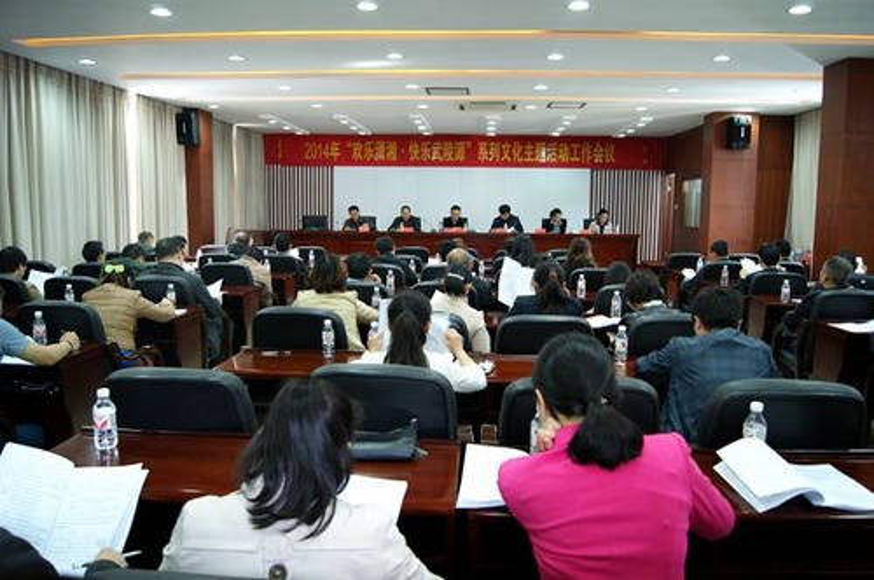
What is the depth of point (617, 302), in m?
4.387
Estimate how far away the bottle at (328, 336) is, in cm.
375.1
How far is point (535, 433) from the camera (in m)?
2.169
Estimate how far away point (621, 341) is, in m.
3.530
